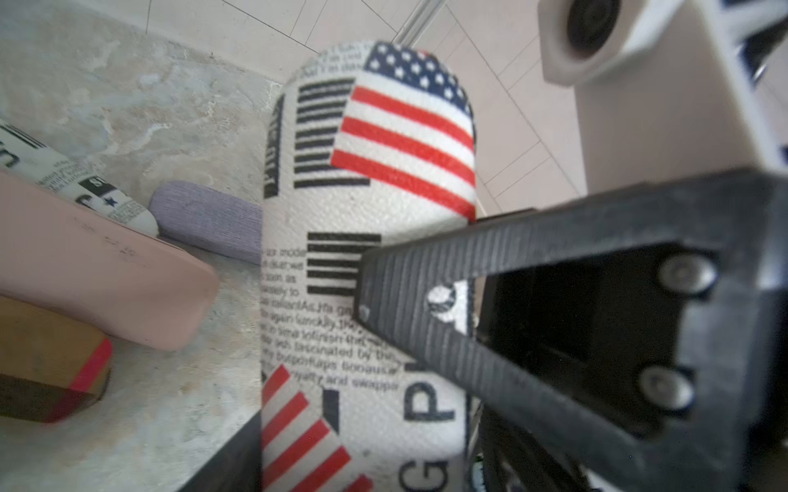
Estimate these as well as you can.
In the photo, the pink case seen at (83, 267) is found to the left of the gripper.
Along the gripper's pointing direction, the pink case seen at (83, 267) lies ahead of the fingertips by 0.110 metres.
